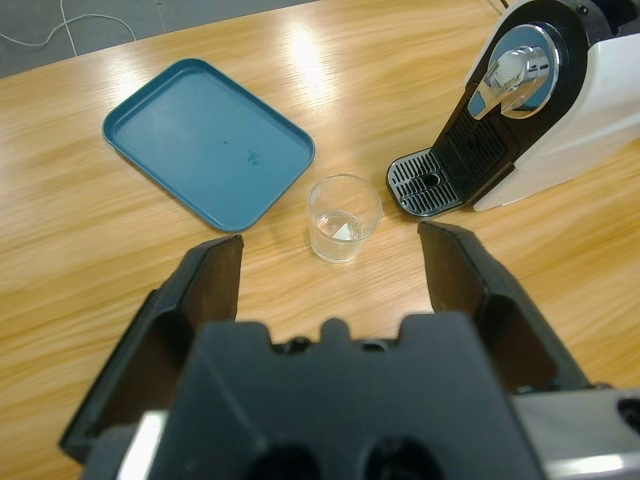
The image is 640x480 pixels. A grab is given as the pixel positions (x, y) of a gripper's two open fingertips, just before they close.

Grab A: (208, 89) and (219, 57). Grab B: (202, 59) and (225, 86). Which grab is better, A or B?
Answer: A

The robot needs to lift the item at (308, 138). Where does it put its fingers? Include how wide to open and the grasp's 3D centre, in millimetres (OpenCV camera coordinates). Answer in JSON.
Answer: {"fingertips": [[154, 192], [170, 177]], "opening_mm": 26, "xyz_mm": [-198, -90, 359]}

